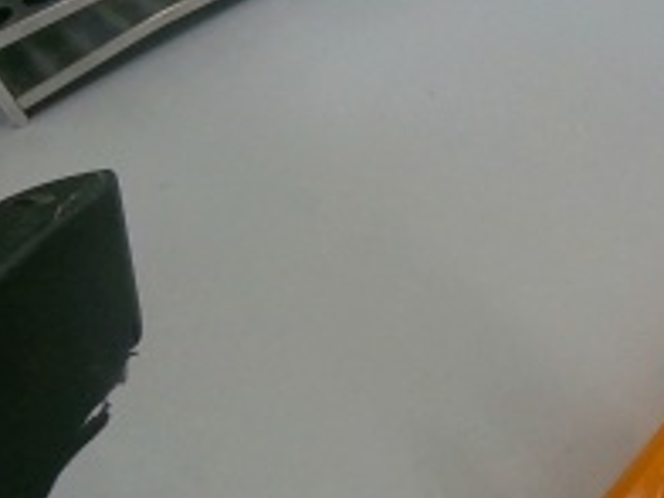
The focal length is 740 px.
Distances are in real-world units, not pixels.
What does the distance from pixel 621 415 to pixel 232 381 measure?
115mm

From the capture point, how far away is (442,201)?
0.26 meters

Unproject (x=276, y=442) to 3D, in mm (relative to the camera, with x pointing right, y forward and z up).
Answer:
(-15, 217, -54)

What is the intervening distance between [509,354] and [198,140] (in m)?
0.17

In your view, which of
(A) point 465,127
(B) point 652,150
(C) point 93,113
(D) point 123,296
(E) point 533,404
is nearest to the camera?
(D) point 123,296

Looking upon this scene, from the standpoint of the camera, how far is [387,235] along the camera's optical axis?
0.26m

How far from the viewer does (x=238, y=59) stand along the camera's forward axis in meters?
0.35

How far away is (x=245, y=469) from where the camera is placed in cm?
21.4

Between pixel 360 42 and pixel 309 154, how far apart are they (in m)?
0.07

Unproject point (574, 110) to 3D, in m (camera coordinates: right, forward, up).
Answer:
(0.094, 0.274, 0.054)

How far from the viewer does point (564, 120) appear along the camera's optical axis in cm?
27.2

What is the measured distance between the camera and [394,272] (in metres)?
0.24

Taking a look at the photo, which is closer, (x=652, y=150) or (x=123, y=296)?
(x=123, y=296)

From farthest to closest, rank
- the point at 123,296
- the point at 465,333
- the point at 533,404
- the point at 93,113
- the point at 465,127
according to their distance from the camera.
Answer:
the point at 93,113
the point at 465,127
the point at 465,333
the point at 533,404
the point at 123,296

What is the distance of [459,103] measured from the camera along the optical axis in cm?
29.4

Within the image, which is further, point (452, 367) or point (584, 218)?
point (584, 218)

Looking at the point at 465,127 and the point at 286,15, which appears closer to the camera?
the point at 465,127

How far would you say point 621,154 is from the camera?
253 millimetres

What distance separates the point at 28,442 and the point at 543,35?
0.943 feet

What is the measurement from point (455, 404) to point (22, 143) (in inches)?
9.32

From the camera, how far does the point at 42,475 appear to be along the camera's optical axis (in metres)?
0.07

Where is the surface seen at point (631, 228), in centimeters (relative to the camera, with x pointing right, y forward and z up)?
(9.8, 23.1, 0.6)

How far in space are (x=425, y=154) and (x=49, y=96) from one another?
0.635 ft
